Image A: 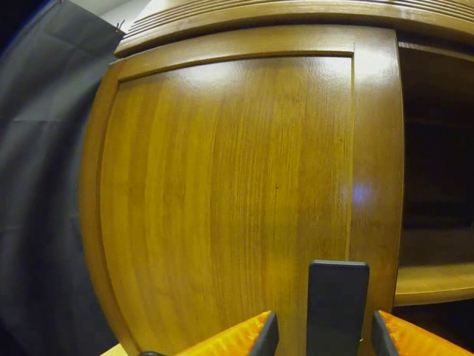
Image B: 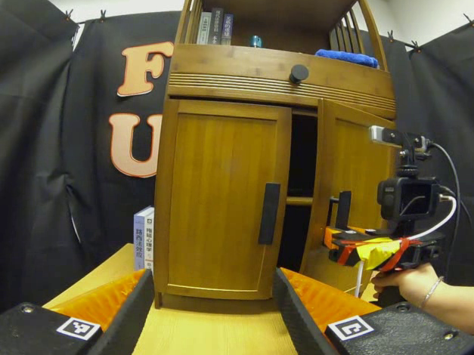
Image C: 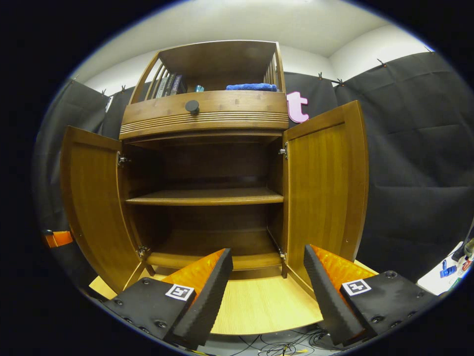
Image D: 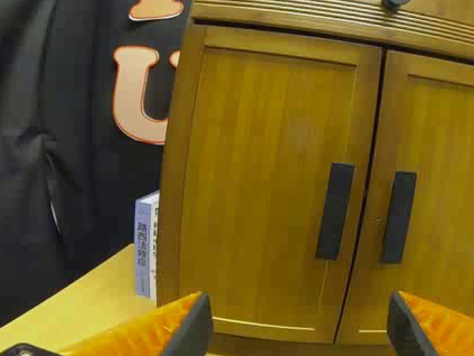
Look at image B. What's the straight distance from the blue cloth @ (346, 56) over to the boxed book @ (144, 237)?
approximately 0.84 m

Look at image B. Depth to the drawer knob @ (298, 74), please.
approximately 0.45 m

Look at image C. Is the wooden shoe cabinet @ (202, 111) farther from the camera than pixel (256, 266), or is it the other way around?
pixel (256, 266)

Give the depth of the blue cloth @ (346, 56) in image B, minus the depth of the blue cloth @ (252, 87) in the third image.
0.36 m

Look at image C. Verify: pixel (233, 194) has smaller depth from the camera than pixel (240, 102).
nope

